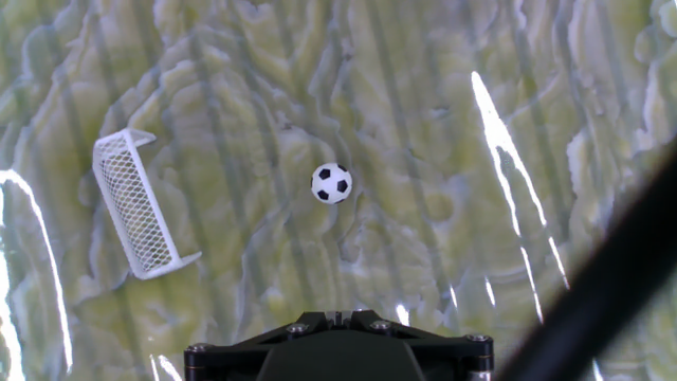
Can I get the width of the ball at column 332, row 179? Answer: Probably around 3.4 centimetres.
